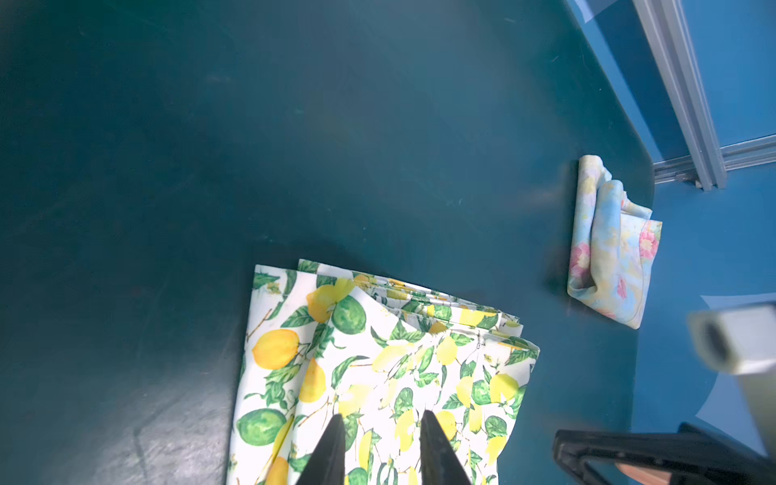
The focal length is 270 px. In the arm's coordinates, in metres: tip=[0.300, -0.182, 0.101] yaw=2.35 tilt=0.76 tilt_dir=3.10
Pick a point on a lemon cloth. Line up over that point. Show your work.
Lemon cloth: at (376, 349)
Going straight down, the gripper lands at: (329, 359)
Gap right in the image ≈ 0.026 m
Gap up in the image ≈ 0.001 m
Image right, in the arm's axes = (cos(yaw), sin(yaw)) = (cos(2.35), sin(2.35)) = (-0.703, 0.711)
Image up, in the arm's axes = (-sin(yaw), cos(yaw)) = (-0.711, -0.703)
Move = gap right · image right + gap up · image up = 0.026 · (-0.703, 0.711) + 0.001 · (-0.711, -0.703) = (-0.019, 0.018) m
Goal = tip + move = (0.300, -0.182) + (-0.019, 0.018) = (0.281, -0.164) m
Distance to move = √((-0.019)² + 0.018²) = 0.026 m
Already lined up (within 0.02 m)? 0.026 ≥ 0.02, so no
